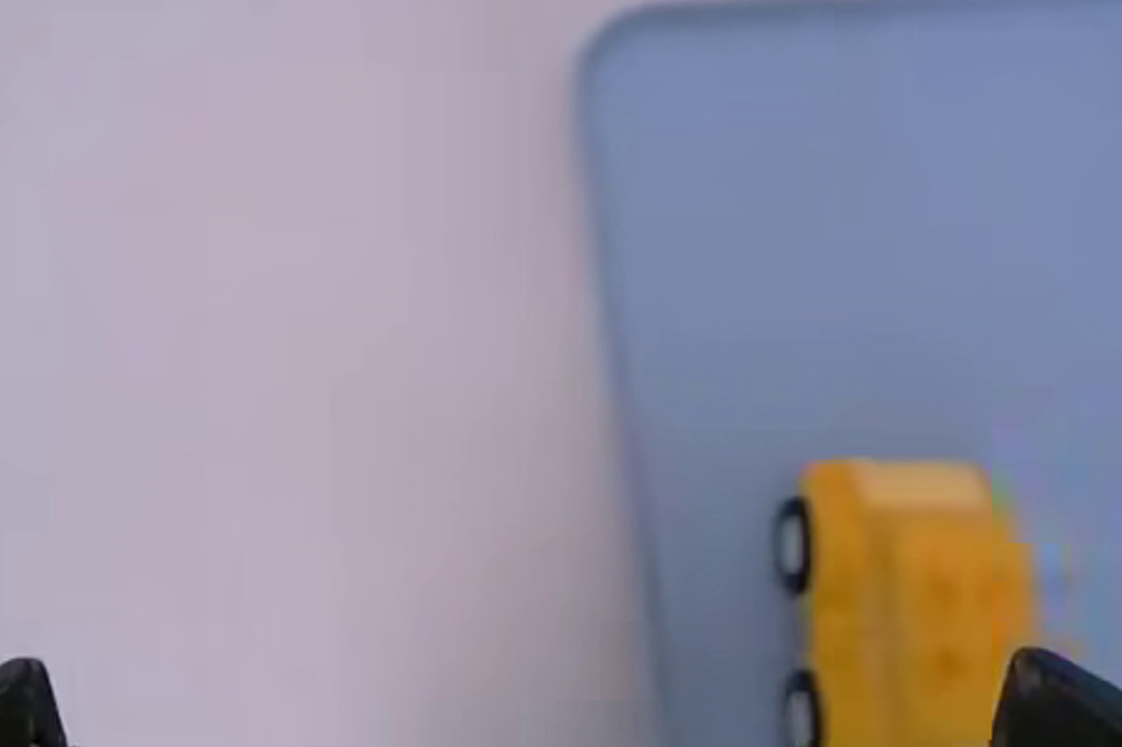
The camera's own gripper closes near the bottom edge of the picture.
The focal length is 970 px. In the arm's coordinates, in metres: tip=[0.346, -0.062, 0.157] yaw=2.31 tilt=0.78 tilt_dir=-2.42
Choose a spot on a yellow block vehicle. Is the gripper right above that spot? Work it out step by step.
Yellow block vehicle: pixel (904, 566)
Spot straight below the gripper: (522, 697)
Offset right in the picture ≈ 0.093 m
Offset up in the picture ≈ 0.030 m
Picture right, in the arm's axes = (cos(yaw), sin(yaw)) = (cos(2.31), sin(2.31)) = (-0.674, 0.739)
Picture up, in the arm's axes = (-sin(yaw), cos(yaw)) = (-0.739, -0.674)
Move = offset right · picture right + offset up · picture up = 0.093 · (-0.674, 0.739) + 0.030 · (-0.739, -0.674) = (-0.085, 0.049) m
Target = tip + move = (0.346, -0.062) + (-0.085, 0.049) = (0.261, -0.013) m
Distance to move = √((-0.085)² + 0.049²) = 0.098 m
Lined up (within 0.02 m)? 0.098 ≥ 0.02, so no
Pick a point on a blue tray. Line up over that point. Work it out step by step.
Blue tray: pixel (993, 224)
Spot straight below the gripper: (522, 697)
Offset right in the picture ≈ 0.162 m
Offset up in the picture ≈ 0.151 m
Picture right, in the arm's axes = (cos(yaw), sin(yaw)) = (cos(2.31), sin(2.31)) = (-0.674, 0.739)
Picture up, in the arm's axes = (-sin(yaw), cos(yaw)) = (-0.739, -0.674)
Move = offset right · picture right + offset up · picture up = 0.162 · (-0.674, 0.739) + 0.151 · (-0.739, -0.674) = (-0.221, 0.018) m
Target = tip + move = (0.346, -0.062) + (-0.221, 0.018) = (0.125, -0.044) m
Distance to move = √((-0.221)² + 0.018²) = 0.222 m
Already lined up (within 0.02 m)? 0.222 ≥ 0.02, so no
